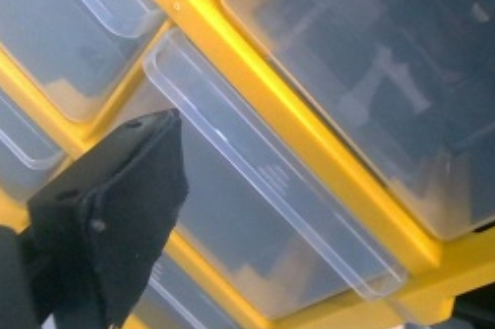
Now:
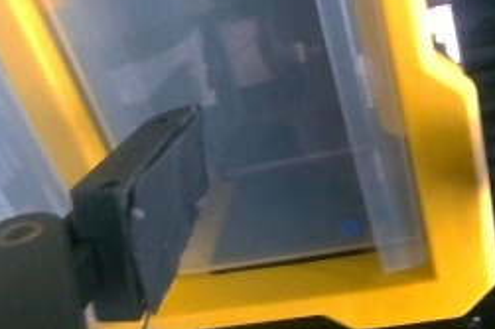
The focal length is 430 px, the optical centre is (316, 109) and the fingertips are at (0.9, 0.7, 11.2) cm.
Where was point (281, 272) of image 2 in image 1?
out of view
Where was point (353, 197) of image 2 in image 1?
out of view
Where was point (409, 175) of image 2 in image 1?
out of view
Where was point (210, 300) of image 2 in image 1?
[481, 255]
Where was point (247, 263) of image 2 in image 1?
out of view
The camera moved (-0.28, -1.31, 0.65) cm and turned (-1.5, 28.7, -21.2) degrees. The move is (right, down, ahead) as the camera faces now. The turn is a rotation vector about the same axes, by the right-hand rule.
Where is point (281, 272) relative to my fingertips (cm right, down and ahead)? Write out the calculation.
In image 1: out of view, so can't triangulate
Depth by eye ≈ 13.1 cm
Right of the camera = (x - centre x) · depth / focal length = (281 - 316) · 13.1 / 430 = -1.1 cm
Down from the camera = (y - centre y) · depth / focal length = (272 - 109) · 13.1 / 430 = 5.0 cm
From the fingertips = (right, down, depth) - fingertips = (-1.1, 5.0, 13.1) - (0.9, 0.7, 11.2) = (-2.0, 4.3, 1.9) cm
Between the fingers? no
